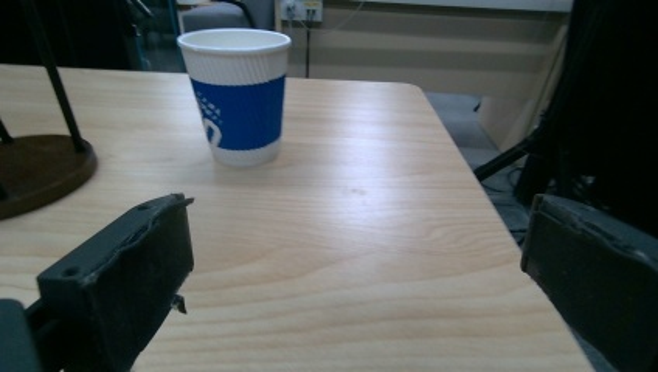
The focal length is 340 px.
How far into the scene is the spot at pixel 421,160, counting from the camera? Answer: 0.29 metres
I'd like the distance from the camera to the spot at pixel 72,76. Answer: 0.46 metres
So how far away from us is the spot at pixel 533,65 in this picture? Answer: 1.45 metres
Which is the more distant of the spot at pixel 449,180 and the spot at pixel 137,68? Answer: The spot at pixel 137,68
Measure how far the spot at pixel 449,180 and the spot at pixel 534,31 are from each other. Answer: 1.48 metres
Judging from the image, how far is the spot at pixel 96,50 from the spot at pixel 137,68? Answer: 0.19 metres
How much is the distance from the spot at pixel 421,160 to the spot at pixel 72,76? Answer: 0.48 metres
